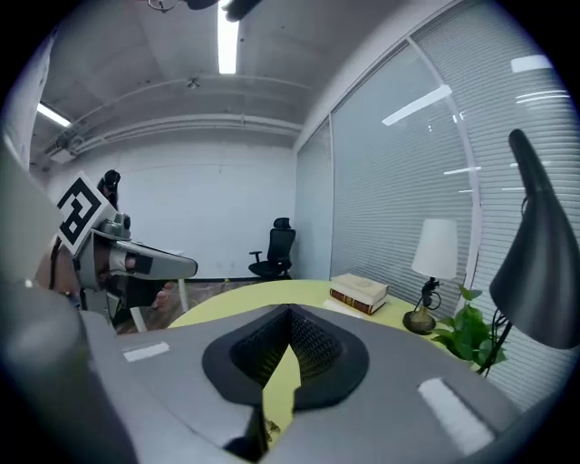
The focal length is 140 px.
What depth would a depth sensor at the camera report for the spot at column 316, row 133? 1.62 meters.
What depth would a depth sensor at the camera report for the spot at column 241, row 119? 1.72 meters.
What depth would a depth sensor at the camera report for the spot at column 328, row 208? 1.43 meters.
What depth would a depth sensor at the camera report for the spot at column 312, row 237? 1.81 meters.
What depth would a depth sensor at the camera report for the spot at column 242, row 278? 2.46 meters.
What depth would a depth sensor at the camera report for the spot at column 240, row 200? 2.36 meters.
